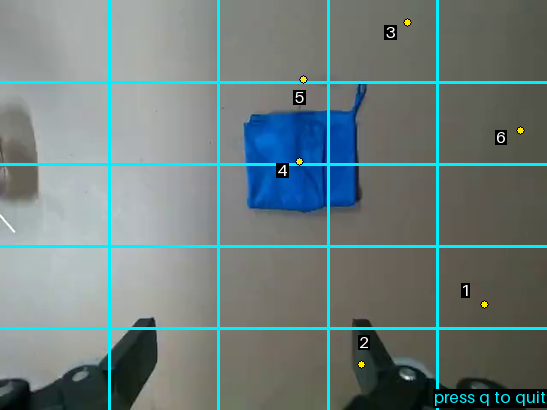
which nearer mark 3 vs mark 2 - Mark 2.
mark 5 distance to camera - 49.2 centimeters.
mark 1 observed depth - 54.7 centimeters.
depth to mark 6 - 49.2 centimeters.
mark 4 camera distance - 50.6 centimeters.
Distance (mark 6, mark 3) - 23.4 centimeters.
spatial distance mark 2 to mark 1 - 54.0 centimeters.
